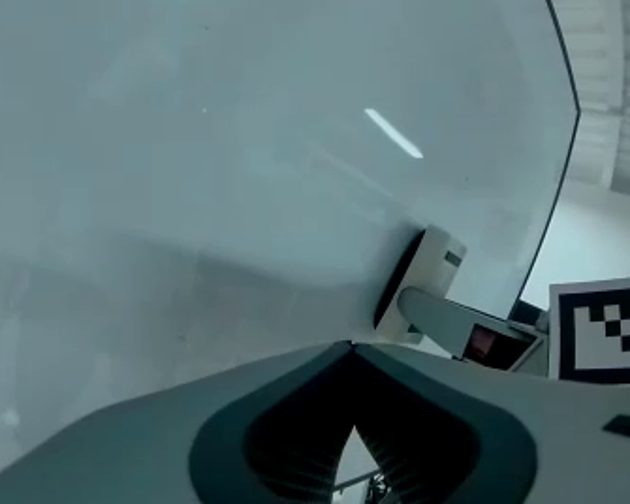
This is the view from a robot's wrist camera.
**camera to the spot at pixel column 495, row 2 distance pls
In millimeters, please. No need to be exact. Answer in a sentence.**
By my estimate, the spot at pixel column 495, row 2 is 222 mm from the camera.

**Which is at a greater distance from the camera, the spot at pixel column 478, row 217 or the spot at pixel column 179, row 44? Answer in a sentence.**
Ranking the spot at pixel column 478, row 217 and the spot at pixel column 179, row 44 by depth, the farther comes out as the spot at pixel column 478, row 217.

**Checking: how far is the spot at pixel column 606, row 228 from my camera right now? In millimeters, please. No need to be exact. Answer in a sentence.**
The spot at pixel column 606, row 228 lies at roughly 2152 mm from the camera.

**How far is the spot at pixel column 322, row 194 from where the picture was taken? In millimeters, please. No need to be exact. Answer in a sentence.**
Measured from the camera, the spot at pixel column 322, row 194 is 211 mm away.

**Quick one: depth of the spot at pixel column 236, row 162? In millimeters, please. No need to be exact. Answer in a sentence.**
In this image, the depth of the spot at pixel column 236, row 162 is roughly 171 mm.

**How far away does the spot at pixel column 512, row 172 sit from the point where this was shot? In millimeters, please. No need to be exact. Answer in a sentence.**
The depth of the spot at pixel column 512, row 172 is 360 mm.

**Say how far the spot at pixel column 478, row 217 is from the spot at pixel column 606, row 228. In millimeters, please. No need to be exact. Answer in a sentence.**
A straight line from the spot at pixel column 478, row 217 to the spot at pixel column 606, row 228 would be 3415 mm long.

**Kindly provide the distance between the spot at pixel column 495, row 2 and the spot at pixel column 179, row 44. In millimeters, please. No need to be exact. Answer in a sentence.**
distance from the spot at pixel column 495, row 2 to the spot at pixel column 179, row 44 is roughly 368 mm

